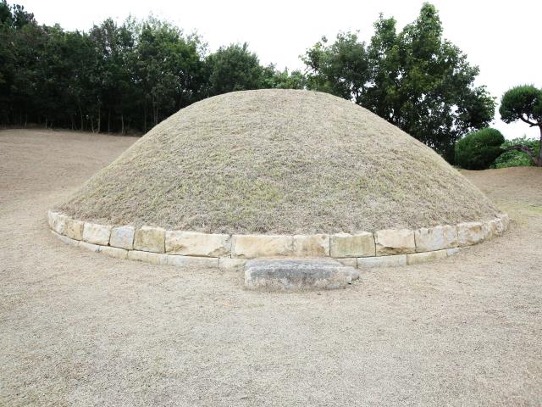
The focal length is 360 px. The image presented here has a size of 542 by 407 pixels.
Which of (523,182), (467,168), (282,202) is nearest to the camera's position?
(282,202)

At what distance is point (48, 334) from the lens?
322cm

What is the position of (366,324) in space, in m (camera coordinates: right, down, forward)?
(0.89, 1.13, 3.39)

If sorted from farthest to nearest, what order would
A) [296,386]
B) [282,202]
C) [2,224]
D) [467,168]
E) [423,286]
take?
[467,168]
[2,224]
[282,202]
[423,286]
[296,386]

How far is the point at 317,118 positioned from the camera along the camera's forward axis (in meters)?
7.26

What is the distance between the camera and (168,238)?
16.9ft

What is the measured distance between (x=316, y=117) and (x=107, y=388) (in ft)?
19.8

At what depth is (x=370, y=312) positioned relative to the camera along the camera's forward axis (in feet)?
12.0

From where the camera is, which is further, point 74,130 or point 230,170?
point 74,130

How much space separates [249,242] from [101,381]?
2.63 metres

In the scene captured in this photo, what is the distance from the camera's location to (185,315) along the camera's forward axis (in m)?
3.61

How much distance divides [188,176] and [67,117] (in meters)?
22.6

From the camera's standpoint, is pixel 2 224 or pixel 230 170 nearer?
pixel 230 170

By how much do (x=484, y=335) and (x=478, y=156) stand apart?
597 inches

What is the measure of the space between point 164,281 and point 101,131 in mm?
24153

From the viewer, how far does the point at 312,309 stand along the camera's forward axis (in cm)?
372

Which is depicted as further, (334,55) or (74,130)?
(74,130)

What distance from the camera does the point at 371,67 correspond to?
1891 centimetres

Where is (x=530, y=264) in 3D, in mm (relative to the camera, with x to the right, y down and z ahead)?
(3677, 870, 5109)

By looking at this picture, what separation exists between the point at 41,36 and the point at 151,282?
25.1 metres

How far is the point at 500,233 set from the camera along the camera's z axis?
664cm

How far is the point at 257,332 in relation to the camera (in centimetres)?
323

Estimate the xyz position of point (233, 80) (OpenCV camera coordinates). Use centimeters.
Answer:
(-252, -817, 2408)
